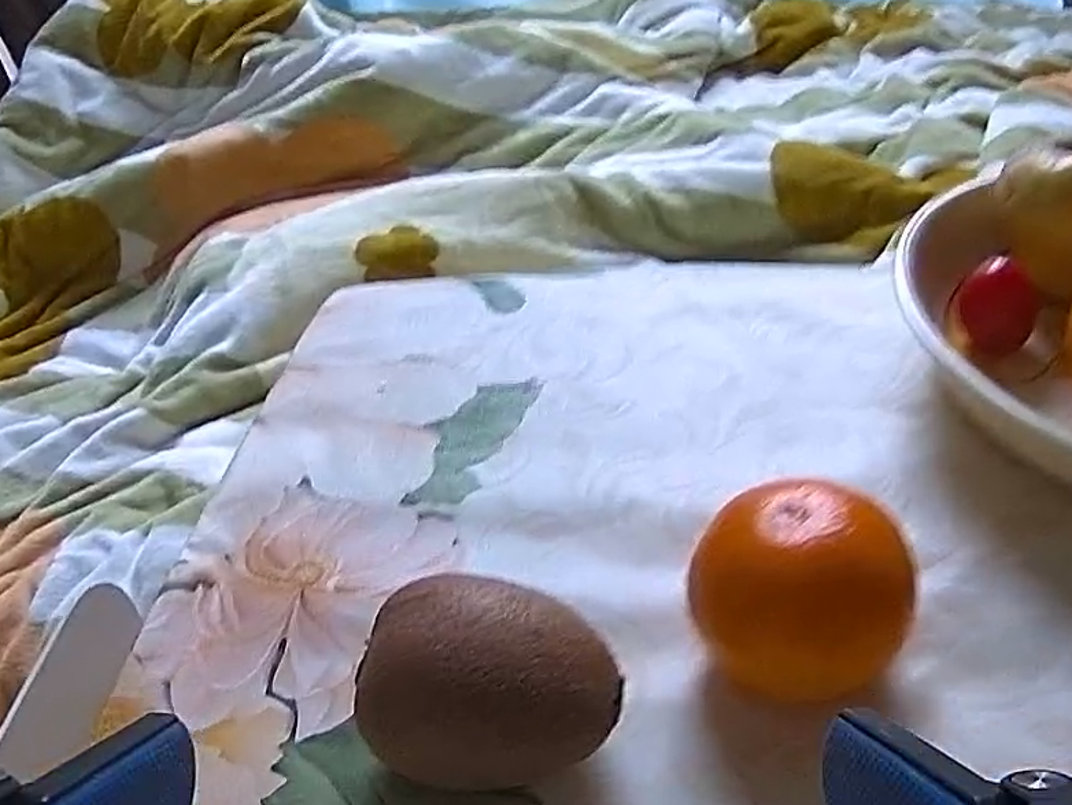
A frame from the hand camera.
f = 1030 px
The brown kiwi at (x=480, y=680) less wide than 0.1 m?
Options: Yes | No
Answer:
Yes
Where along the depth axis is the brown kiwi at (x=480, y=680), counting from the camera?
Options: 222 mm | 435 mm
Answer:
222 mm
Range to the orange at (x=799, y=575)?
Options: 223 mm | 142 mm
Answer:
223 mm
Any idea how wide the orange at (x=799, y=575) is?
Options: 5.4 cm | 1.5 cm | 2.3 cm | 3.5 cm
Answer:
5.4 cm
